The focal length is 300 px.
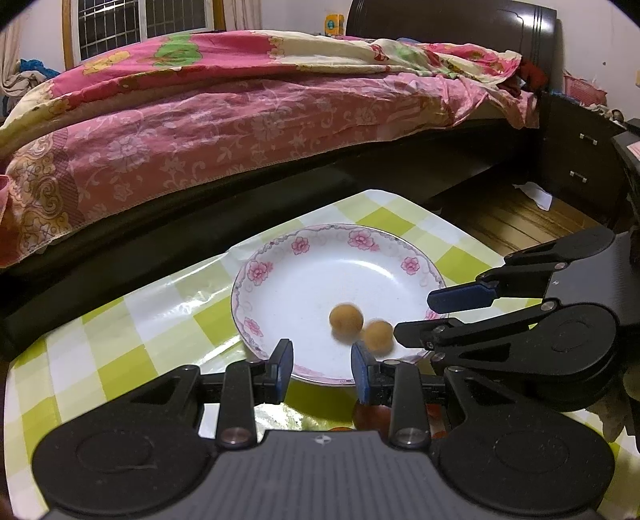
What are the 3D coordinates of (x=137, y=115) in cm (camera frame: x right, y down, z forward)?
(-18.4, -16.2, 22.5)

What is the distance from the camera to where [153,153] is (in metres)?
0.24

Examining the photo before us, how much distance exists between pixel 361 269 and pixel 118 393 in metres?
0.25

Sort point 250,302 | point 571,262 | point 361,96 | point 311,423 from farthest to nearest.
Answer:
1. point 361,96
2. point 250,302
3. point 311,423
4. point 571,262

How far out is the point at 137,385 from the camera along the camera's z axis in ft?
0.64

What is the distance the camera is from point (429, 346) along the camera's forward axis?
0.15 meters

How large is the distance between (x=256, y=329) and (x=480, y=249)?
270 mm

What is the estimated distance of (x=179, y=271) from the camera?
0.925ft

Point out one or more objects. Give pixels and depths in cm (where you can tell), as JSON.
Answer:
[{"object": "pink floral cover", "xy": [240, 116], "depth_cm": 28.2}, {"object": "dark dresser", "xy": [576, 160]}]

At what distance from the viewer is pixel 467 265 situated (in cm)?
30.0

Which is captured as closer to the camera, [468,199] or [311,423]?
[311,423]

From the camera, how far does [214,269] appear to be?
28.9 cm

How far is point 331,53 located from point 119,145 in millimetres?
341

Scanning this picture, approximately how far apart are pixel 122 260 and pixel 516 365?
1.052 ft

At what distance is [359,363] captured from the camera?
12.1 cm

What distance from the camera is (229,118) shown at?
0.28 metres

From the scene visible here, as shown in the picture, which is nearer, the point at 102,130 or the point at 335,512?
the point at 335,512

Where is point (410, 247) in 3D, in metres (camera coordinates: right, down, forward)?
(0.087, -0.028, 0.274)
